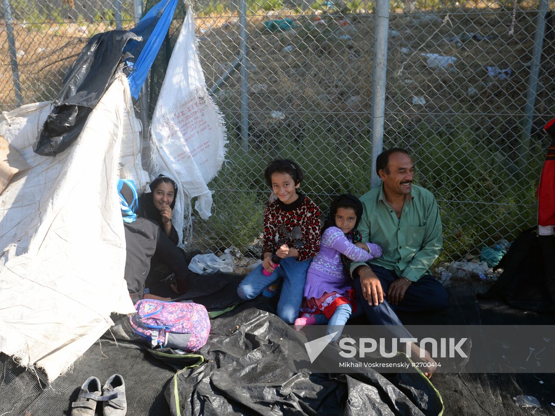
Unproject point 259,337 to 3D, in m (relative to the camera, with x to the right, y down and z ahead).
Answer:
(-0.11, 0.82, 2.99)

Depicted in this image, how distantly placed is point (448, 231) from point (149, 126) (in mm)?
2614

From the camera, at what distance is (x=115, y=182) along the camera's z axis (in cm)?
305

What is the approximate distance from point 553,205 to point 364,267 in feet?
4.08

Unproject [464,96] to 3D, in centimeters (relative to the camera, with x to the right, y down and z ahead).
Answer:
(231, -137, 591)

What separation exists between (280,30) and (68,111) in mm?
3107

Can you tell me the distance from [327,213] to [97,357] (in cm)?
200

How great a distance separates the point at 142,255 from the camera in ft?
10.7

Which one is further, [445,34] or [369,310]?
[445,34]

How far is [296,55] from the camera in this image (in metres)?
6.74

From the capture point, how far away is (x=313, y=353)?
2.80m

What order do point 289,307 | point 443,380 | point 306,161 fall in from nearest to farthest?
point 443,380 < point 289,307 < point 306,161

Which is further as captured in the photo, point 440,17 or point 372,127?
point 440,17

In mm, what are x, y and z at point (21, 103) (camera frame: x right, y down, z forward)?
(-2340, -955, 4266)

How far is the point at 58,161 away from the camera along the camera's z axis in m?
3.23

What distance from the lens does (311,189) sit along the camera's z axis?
169 inches

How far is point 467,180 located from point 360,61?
264cm

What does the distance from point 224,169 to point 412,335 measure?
231 cm

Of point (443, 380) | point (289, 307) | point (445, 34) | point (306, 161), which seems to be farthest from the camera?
point (445, 34)

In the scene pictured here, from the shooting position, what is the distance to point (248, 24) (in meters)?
6.69

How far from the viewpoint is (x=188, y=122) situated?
3.64 m

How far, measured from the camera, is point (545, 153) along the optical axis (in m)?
4.76
